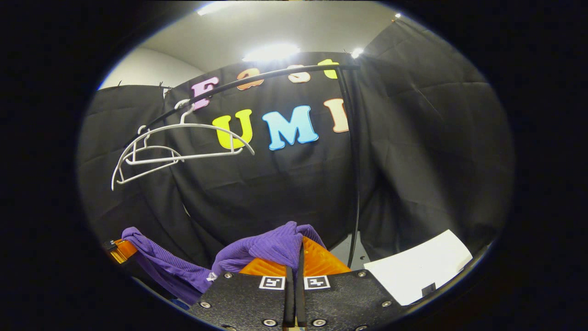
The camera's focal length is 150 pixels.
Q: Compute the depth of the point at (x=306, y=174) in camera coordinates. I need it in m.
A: Around 1.069 m.
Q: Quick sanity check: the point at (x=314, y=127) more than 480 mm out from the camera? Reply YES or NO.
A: YES
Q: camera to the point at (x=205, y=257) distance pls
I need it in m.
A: Depth: 0.836 m.
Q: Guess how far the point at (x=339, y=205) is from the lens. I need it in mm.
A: Close to 1133 mm.
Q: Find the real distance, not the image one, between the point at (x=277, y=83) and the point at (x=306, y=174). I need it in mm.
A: Close to 865 mm.
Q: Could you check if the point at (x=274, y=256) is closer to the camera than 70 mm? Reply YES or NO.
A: NO
